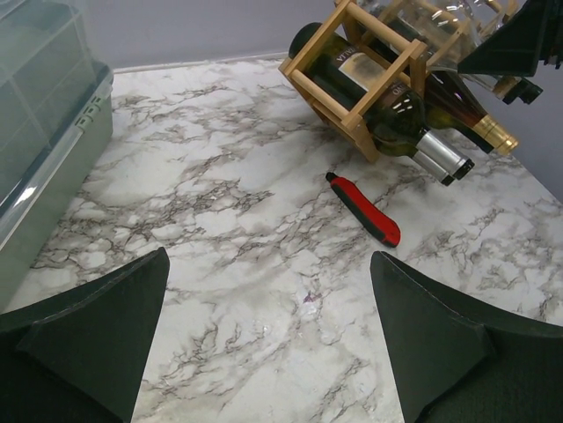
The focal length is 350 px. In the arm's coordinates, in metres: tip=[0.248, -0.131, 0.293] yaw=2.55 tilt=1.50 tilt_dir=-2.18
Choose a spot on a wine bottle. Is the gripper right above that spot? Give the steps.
Wine bottle: pixel (340, 70)
Spot straight below the gripper: (222, 382)
Offset right in the picture ≈ 0.103 m
Offset up in the picture ≈ 0.343 m
Picture right, in the arm's axes = (cos(yaw), sin(yaw)) = (cos(2.55), sin(2.55)) = (-0.830, 0.558)
Picture up, in the arm's axes = (-sin(yaw), cos(yaw)) = (-0.558, -0.830)
Move = offset right × picture right + offset up × picture up = 0.103 × (-0.830, 0.558) + 0.343 × (-0.558, -0.830) = (-0.277, -0.227) m
Target = tip + move = (0.248, -0.131) + (-0.277, -0.227) = (-0.029, -0.358) m
Distance to move = √((-0.277)² + (-0.227)²) = 0.358 m
Lined up (within 0.02 m)? 0.358 ≥ 0.02, so no
